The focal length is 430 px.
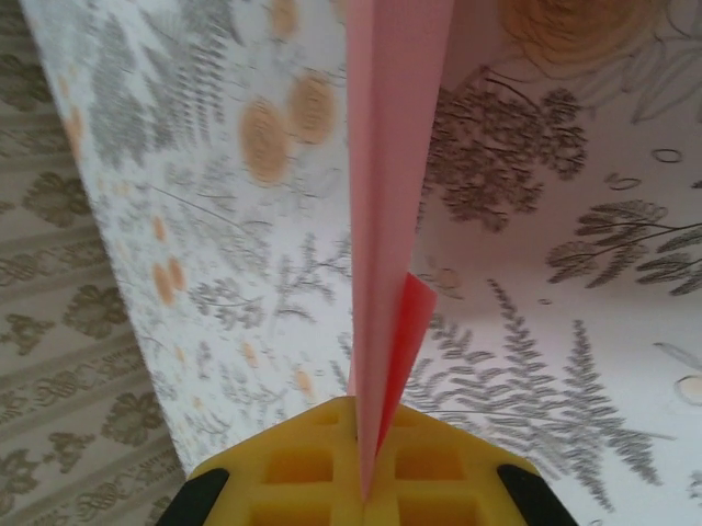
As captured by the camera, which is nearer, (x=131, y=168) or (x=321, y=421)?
(x=321, y=421)

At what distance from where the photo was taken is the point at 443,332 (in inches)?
6.22

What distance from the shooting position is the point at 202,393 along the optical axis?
1.222 feet

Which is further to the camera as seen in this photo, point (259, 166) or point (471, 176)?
point (259, 166)

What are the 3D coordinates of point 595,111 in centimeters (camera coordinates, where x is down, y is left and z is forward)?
(-3.8, -5.9, 10.4)

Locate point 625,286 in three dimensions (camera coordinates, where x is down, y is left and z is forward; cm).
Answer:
(0.6, -7.0, 11.0)

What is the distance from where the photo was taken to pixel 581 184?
0.11 metres

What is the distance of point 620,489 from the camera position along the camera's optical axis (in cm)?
12.5

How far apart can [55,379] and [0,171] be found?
0.802 feet

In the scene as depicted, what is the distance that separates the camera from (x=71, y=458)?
1.581ft

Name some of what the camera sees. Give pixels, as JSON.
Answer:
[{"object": "folded paper", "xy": [389, 164]}]

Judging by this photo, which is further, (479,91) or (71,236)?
(71,236)

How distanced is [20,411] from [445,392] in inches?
19.97

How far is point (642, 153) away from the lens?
10.0cm

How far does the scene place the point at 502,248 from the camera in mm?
132

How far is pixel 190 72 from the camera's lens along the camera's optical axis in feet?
0.79

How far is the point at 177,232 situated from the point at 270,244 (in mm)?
125
